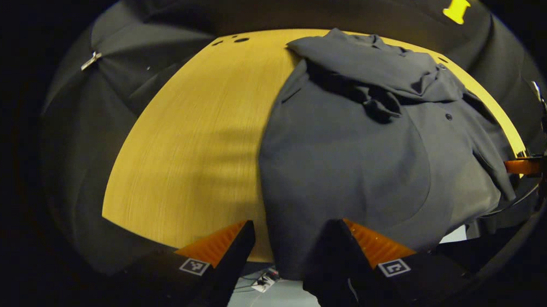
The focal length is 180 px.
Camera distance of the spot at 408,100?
approximately 7.8 in
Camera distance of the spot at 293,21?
approximately 18.2 in
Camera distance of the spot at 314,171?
approximately 6.3 in
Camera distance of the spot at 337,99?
approximately 8.5 in
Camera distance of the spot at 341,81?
approximately 8.9 in
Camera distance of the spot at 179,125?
approximately 9.1 in
